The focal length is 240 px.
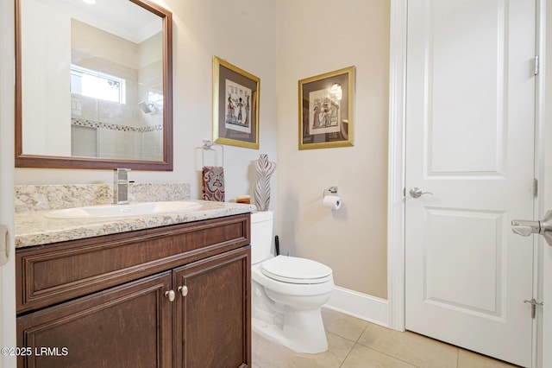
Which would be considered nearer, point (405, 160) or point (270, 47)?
point (405, 160)

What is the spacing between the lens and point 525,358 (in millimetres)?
1310

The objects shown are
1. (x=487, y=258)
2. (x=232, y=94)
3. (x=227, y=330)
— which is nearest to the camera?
(x=227, y=330)

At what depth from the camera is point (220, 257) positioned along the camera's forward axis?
103 cm

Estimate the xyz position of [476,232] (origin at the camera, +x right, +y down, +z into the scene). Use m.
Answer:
(1.19, 0.29, 1.44)

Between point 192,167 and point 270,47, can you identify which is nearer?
point 192,167

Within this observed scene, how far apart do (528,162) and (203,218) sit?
1689mm

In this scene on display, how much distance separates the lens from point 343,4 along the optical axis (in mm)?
1924

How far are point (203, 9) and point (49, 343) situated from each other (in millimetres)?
1875

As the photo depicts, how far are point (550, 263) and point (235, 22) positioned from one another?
2.15 metres

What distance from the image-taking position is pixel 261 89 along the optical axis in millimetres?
2152

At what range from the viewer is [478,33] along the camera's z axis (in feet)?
4.67

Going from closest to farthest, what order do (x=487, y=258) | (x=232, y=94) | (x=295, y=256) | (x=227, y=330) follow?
(x=227, y=330)
(x=487, y=258)
(x=232, y=94)
(x=295, y=256)

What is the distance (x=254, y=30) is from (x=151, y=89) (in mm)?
1141

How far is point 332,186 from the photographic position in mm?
2000

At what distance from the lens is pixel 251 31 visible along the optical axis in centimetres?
204

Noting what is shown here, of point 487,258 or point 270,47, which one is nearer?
point 487,258

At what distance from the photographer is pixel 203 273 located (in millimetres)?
967

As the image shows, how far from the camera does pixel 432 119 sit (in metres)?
1.58

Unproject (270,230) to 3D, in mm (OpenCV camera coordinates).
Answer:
(-39, 322, 1704)

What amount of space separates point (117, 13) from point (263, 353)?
2.04 metres

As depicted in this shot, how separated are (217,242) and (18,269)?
59 cm

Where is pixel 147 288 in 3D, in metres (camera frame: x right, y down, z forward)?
(-0.42, 0.34, 0.80)
